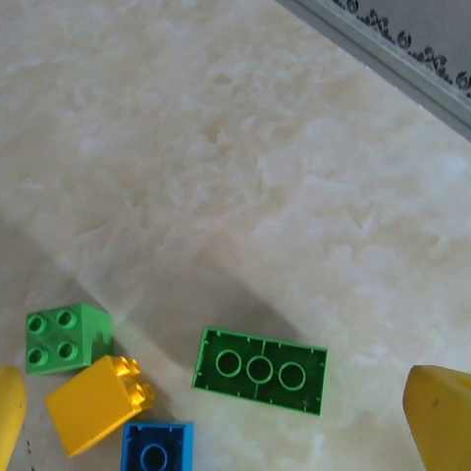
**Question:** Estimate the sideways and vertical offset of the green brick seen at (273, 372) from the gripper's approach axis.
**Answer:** right by 30 millimetres / down by 71 millimetres

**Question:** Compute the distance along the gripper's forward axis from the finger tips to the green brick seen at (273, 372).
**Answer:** approximately 76 millimetres

